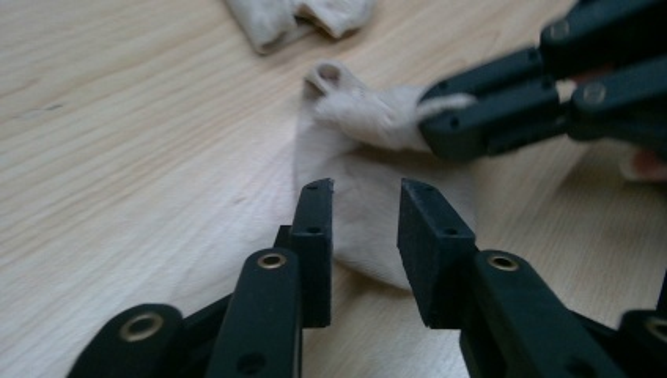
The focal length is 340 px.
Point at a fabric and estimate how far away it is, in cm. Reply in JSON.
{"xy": [337, 153], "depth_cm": 14.9}
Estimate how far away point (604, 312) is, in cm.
13.5
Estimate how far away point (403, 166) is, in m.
0.149
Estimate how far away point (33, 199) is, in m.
0.128
